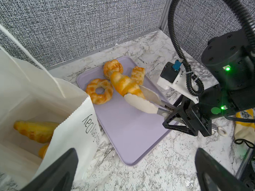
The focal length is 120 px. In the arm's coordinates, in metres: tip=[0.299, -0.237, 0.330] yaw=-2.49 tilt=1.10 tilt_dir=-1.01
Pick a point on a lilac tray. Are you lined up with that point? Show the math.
Lilac tray: at (125, 134)
Going straight down, the gripper lands at: (115, 172)
Error right in the image ≈ 0.026 m
Error up in the image ≈ 0.102 m
Image right, in the arm's axes = (cos(yaw), sin(yaw)) = (cos(-2.49), sin(-2.49)) = (-0.795, -0.606)
Image up, in the arm's axes = (-sin(yaw), cos(yaw)) = (0.606, -0.795)
Move = error right × image right + error up × image up = 0.026 × (-0.795, -0.606) + 0.102 × (0.606, -0.795) = (0.041, -0.097) m
Goal = tip + move = (0.299, -0.237) + (0.041, -0.097) = (0.340, -0.334) m
Distance to move = √(0.041² + (-0.097)²) = 0.105 m
Lined up (within 0.02 m)? 0.105 ≥ 0.02, so no
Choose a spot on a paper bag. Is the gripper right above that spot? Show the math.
Paper bag: at (69, 125)
Going straight down, the gripper lands at: (115, 172)
Error right in the image ≈ -0.075 m
Error up in the image ≈ 0.041 m
Image right, in the arm's axes = (cos(yaw), sin(yaw)) = (cos(-2.49), sin(-2.49)) = (-0.795, -0.606)
Image up, in the arm's axes = (-sin(yaw), cos(yaw)) = (0.606, -0.795)
Move = error right × image right + error up × image up = -0.075 × (-0.795, -0.606) + 0.041 × (0.606, -0.795) = (0.084, 0.013) m
Goal = tip + move = (0.299, -0.237) + (0.084, 0.013) = (0.383, -0.224) m
Distance to move = √(0.084² + 0.013²) = 0.085 m
Lined up (within 0.02 m)? 0.085 ≥ 0.02, so no
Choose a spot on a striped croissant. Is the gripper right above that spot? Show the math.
Striped croissant: at (125, 86)
Going straight down, the gripper lands at: (115, 172)
Error right in the image ≈ 0.005 m
Error up in the image ≈ 0.172 m
Image right, in the arm's axes = (cos(yaw), sin(yaw)) = (cos(-2.49), sin(-2.49)) = (-0.795, -0.606)
Image up, in the arm's axes = (-sin(yaw), cos(yaw)) = (0.606, -0.795)
Move = error right × image right + error up × image up = 0.005 × (-0.795, -0.606) + 0.172 × (0.606, -0.795) = (0.100, -0.140) m
Goal = tip + move = (0.299, -0.237) + (0.100, -0.140) = (0.399, -0.377) m
Distance to move = √(0.100² + (-0.140)²) = 0.172 m
Lined up (within 0.02 m)? 0.172 ≥ 0.02, so no
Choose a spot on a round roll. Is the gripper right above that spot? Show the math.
Round roll: at (113, 67)
Going straight down, the gripper lands at: (115, 172)
Error right in the image ≈ -0.038 m
Error up in the image ≈ 0.341 m
Image right, in the arm's axes = (cos(yaw), sin(yaw)) = (cos(-2.49), sin(-2.49)) = (-0.795, -0.606)
Image up, in the arm's axes = (-sin(yaw), cos(yaw)) = (0.606, -0.795)
Move = error right × image right + error up × image up = -0.038 × (-0.795, -0.606) + 0.341 × (0.606, -0.795) = (0.237, -0.248) m
Goal = tip + move = (0.299, -0.237) + (0.237, -0.248) = (0.536, -0.485) m
Distance to move = √(0.237² + (-0.248)²) = 0.343 m
Lined up (within 0.02 m)? 0.343 ≥ 0.02, so no
